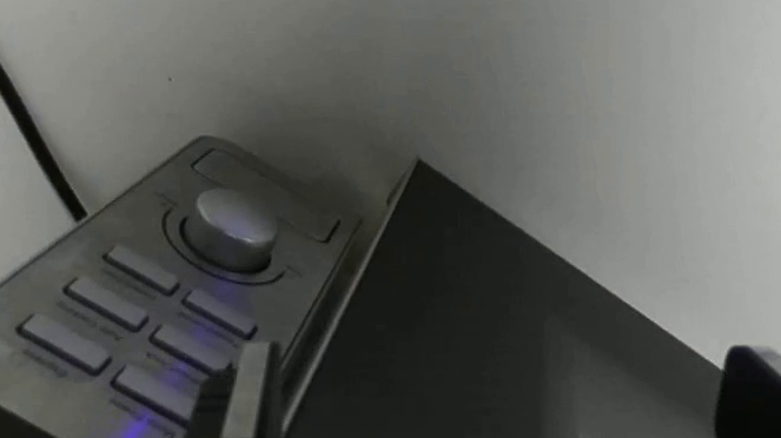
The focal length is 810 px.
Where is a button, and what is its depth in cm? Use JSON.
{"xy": [44, 329], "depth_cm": 20.5}
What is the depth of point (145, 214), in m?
0.267
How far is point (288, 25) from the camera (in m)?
0.330
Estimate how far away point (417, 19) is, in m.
0.317
